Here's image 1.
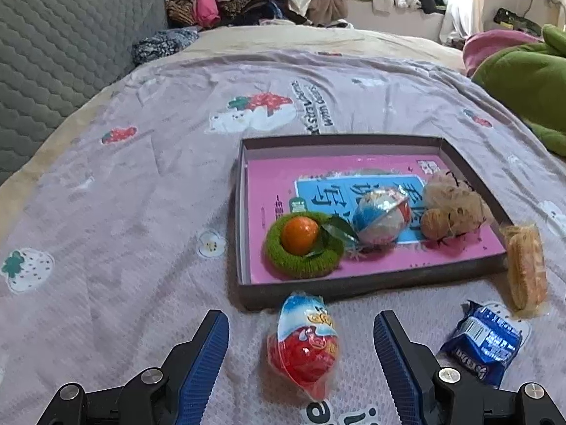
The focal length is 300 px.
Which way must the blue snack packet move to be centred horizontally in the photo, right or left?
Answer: left
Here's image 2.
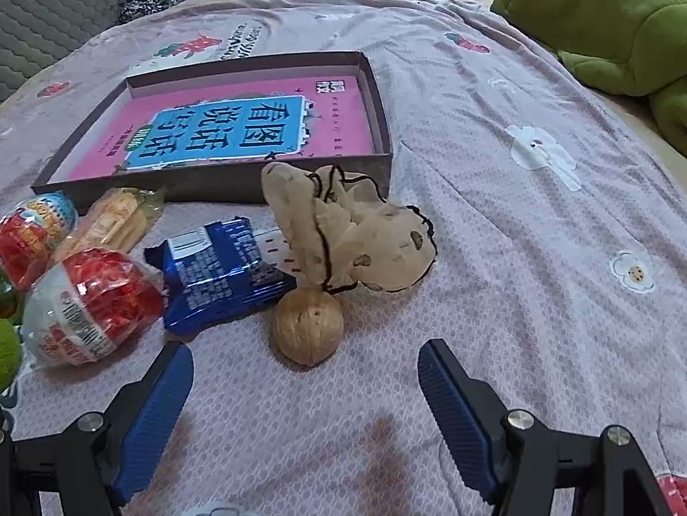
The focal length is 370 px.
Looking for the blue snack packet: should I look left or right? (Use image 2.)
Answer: left
